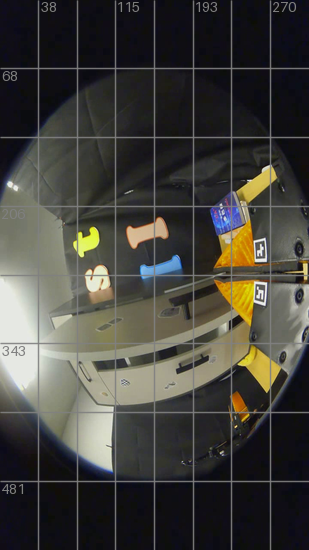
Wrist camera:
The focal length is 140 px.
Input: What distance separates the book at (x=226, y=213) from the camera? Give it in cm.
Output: The book at (x=226, y=213) sits about 55.7cm away.
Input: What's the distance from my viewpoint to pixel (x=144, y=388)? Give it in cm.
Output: 41.5cm.
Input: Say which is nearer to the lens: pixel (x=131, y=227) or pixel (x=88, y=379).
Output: Pretty sure it's pixel (x=88, y=379).
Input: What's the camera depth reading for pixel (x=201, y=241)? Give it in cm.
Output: It's roughly 93.8cm from the lens.
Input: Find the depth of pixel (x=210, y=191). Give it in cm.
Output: I'd estimate 84.5cm.
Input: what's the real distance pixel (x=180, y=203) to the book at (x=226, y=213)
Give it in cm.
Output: Best guess: 45.1cm.
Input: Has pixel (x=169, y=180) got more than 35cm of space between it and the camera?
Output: yes
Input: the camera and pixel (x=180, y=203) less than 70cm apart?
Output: no
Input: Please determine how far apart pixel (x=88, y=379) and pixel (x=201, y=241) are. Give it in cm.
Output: They're about 112.3cm apart.
